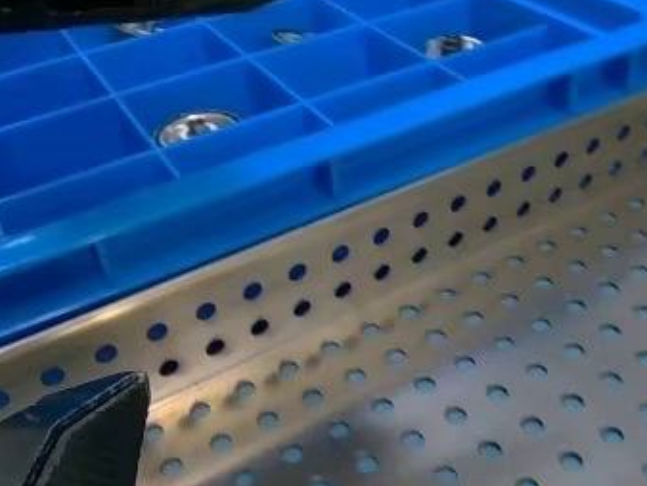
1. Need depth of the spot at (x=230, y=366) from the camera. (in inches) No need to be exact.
Approx. 9 inches
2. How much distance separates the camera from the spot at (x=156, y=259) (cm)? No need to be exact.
Approx. 21 centimetres
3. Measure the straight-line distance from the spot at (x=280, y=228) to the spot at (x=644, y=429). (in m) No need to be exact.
Approx. 0.12 metres
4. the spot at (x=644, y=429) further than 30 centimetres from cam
No
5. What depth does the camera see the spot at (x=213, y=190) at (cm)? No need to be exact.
Approx. 21 centimetres
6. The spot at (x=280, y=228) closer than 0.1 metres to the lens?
No
